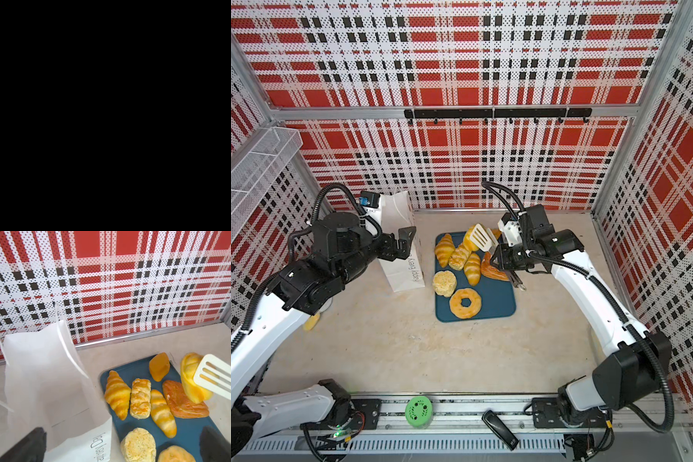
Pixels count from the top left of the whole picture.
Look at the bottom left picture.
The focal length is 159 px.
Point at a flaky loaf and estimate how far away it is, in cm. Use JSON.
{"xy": [141, 399], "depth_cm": 45.4}
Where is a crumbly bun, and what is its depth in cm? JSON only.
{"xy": [138, 450], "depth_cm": 37.3}
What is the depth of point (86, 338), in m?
0.686
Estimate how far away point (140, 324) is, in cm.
73.0
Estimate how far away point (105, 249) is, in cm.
45.8
